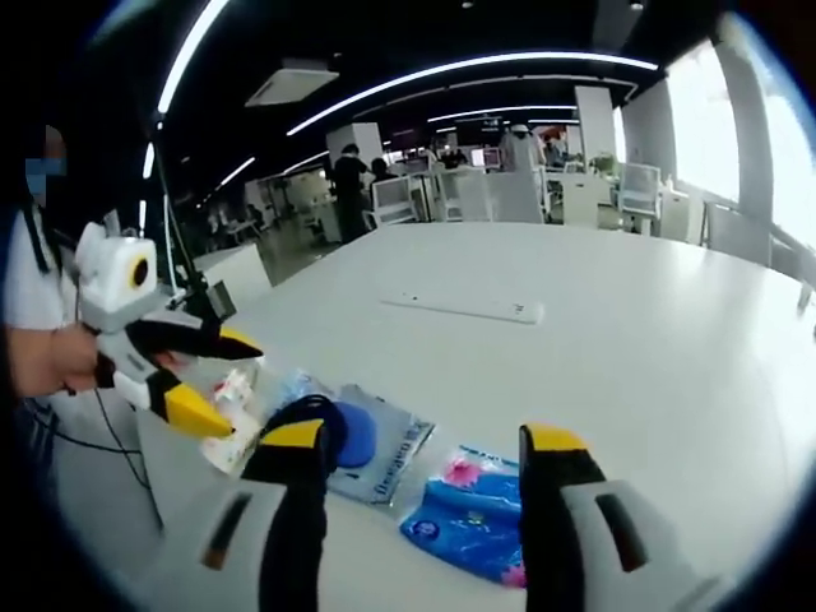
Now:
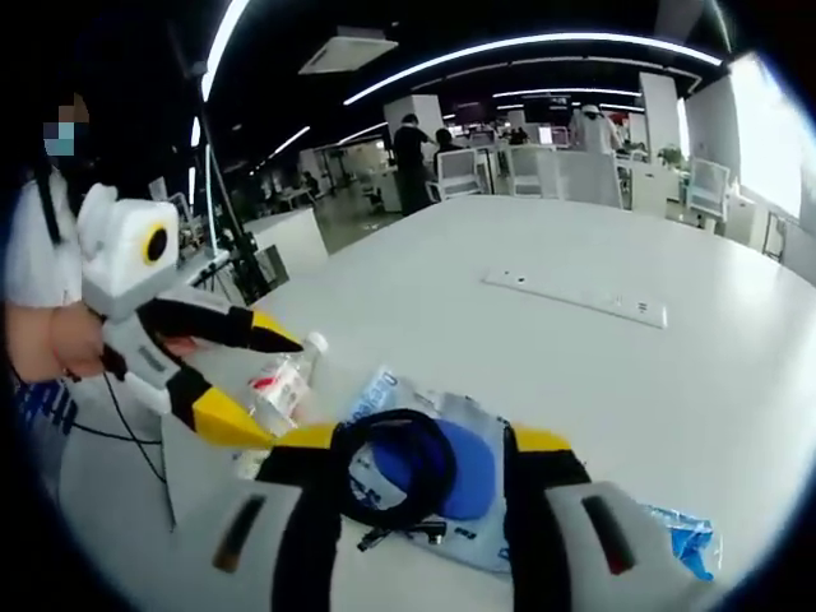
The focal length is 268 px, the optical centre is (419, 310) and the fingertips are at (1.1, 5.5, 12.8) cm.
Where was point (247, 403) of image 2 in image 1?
[210, 399]
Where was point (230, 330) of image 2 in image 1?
[200, 343]
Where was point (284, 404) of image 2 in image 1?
[237, 402]
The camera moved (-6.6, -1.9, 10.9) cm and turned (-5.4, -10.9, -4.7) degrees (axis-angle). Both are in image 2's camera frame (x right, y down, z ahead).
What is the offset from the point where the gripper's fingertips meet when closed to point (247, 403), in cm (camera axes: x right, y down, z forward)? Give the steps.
Same point in image 1: (210, 399)
Lens distortion: too large to triangulate
Depth by eye ≈ 22.0 cm
Right of the camera ≈ -17.5 cm
Down from the camera ≈ 9.5 cm
Offset = (right, down, depth) − fingertips = (-17.5, 9.5, 22.0) − (1.1, 5.5, 12.8) = (-18.6, 4.0, 9.2) cm
Between the fingers? no
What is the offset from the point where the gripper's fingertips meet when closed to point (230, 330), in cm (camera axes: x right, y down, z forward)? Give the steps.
Same point in image 1: (200, 343)
Lens distortion: too large to triangulate
Depth by eye ≈ 16.8 cm
Right of the camera ≈ -14.5 cm
Down from the camera ≈ 1.6 cm
Offset = (right, down, depth) − fingertips = (-14.5, 1.6, 16.8) − (1.1, 5.5, 12.8) = (-15.6, -3.9, 4.0) cm
Between the fingers? no
